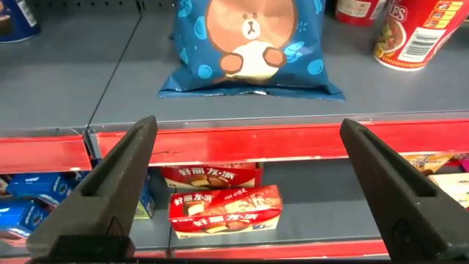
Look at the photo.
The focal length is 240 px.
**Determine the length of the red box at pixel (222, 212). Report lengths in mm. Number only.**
233

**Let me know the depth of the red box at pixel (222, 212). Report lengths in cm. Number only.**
49.3

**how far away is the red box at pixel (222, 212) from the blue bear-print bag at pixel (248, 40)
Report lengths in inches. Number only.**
14.4

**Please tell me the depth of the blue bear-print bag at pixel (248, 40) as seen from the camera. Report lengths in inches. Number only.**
9.2

